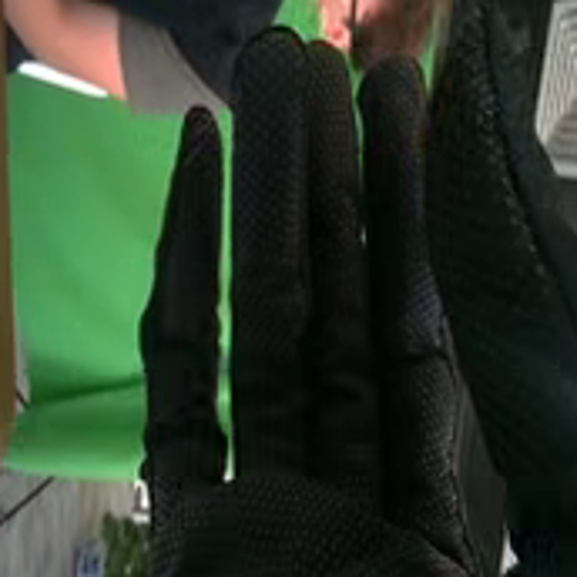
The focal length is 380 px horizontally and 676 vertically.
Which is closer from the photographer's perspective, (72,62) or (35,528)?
(72,62)

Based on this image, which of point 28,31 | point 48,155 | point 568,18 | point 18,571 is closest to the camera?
point 28,31

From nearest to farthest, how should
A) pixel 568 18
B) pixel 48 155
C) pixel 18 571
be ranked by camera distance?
1. pixel 48 155
2. pixel 568 18
3. pixel 18 571

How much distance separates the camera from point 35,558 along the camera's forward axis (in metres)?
2.288

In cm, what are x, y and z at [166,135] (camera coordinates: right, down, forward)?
(-41.2, -28.8, 129.4)

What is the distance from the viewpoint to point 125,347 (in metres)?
1.394

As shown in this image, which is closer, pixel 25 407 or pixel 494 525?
pixel 25 407

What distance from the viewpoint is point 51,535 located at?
2542mm

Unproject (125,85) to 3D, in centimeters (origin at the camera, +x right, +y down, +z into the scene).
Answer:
(-30.3, -21.2, 71.7)

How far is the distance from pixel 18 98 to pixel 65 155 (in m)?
0.157

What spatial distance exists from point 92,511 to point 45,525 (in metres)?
0.901

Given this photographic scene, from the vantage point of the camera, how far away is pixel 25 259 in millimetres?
1320

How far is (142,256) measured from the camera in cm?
134.0

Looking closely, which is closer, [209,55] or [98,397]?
[209,55]

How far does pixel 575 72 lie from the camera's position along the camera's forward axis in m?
1.612

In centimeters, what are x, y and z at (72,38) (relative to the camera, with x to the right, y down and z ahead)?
(-37.9, -24.6, 67.5)

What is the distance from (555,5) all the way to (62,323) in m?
2.160

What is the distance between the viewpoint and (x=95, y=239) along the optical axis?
131.7cm

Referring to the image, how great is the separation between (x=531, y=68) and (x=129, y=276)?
190.9 centimetres

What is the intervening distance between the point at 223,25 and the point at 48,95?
81.7 cm

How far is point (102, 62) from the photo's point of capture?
0.695 m

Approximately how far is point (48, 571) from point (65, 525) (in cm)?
31.3

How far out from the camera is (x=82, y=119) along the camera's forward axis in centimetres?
124.9
